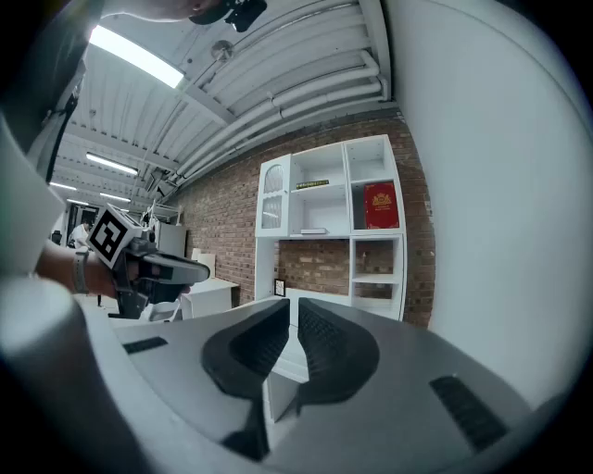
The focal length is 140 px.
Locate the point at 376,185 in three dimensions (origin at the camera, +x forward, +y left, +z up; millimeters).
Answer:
(744, -474, 277)

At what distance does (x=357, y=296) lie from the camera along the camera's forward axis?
3.146 feet

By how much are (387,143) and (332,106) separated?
81.6 cm

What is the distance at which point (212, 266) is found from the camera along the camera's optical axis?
1758mm

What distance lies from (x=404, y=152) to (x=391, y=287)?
1.09 m

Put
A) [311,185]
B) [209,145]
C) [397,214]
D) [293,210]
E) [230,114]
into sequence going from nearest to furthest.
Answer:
[397,214], [311,185], [293,210], [230,114], [209,145]

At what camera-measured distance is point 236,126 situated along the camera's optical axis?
1322 millimetres

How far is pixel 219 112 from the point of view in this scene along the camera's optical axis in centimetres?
129.1

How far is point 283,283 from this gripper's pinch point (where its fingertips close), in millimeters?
1141

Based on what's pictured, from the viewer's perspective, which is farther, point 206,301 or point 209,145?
point 209,145

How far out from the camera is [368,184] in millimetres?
768

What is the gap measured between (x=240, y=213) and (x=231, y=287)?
35.14 inches

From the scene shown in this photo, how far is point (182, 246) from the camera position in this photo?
2.23 meters

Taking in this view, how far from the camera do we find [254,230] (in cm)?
152.5

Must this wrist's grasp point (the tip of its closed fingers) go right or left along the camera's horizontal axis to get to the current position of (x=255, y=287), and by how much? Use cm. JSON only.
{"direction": "left", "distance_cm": 31.7}

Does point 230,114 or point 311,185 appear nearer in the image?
point 311,185

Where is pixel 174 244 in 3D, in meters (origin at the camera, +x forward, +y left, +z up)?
(2.096, 2.240, -0.234)

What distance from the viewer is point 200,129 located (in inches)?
64.87

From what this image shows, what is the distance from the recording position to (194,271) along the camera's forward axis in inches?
7.43

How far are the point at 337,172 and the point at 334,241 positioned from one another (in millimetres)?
568

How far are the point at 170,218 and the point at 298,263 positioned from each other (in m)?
4.02

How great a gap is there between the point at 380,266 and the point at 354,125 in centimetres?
132.0

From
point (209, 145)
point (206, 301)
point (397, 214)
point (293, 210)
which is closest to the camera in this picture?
point (397, 214)

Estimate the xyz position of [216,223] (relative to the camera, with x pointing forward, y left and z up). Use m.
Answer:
(1.913, 1.189, 0.128)

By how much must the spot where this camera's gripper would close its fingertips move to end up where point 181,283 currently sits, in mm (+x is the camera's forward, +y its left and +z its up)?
(67, 172, -27)

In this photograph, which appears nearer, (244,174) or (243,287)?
(243,287)

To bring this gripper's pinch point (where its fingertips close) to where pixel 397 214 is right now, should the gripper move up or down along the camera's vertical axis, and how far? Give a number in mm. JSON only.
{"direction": "up", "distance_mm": 151}
